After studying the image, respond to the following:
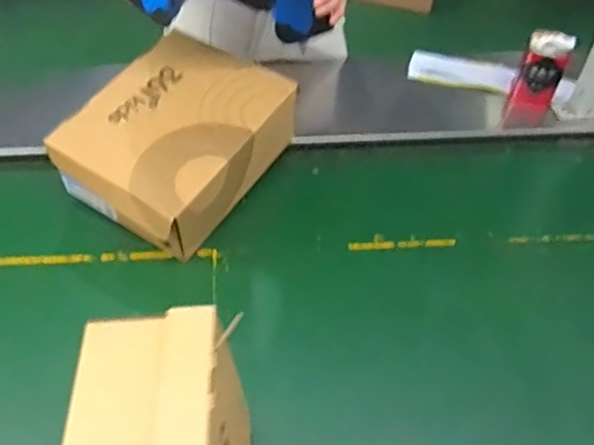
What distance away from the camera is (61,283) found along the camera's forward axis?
82.0 centimetres

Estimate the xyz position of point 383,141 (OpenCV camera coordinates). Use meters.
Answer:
(0.145, -0.137, 1.039)

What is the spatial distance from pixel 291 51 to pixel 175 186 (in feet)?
1.47

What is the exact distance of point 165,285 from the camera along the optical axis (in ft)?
2.74

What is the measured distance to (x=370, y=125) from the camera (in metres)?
1.05

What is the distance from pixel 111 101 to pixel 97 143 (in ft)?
0.22

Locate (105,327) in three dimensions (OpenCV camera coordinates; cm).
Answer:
(-16.6, 9.1, 51.2)

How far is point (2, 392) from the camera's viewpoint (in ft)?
2.35

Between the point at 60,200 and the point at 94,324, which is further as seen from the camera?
the point at 60,200

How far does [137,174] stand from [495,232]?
53.5 centimetres

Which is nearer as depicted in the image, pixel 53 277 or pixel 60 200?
pixel 53 277

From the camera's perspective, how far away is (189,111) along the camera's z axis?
889mm

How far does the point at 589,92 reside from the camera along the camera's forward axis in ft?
3.43

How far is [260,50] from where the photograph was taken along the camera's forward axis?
1.09m

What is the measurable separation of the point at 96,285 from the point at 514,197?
642 mm

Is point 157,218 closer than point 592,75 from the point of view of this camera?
Yes

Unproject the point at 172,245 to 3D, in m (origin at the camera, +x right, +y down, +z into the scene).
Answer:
(-0.169, 0.032, 0.806)

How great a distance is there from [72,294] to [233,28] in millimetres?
519

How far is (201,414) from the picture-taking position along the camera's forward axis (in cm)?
45.4

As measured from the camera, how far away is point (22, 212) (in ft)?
3.06

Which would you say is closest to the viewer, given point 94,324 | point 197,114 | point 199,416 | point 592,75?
point 199,416

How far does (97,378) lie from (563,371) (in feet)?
1.98

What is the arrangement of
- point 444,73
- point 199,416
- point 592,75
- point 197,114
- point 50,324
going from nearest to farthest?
point 199,416
point 50,324
point 197,114
point 592,75
point 444,73
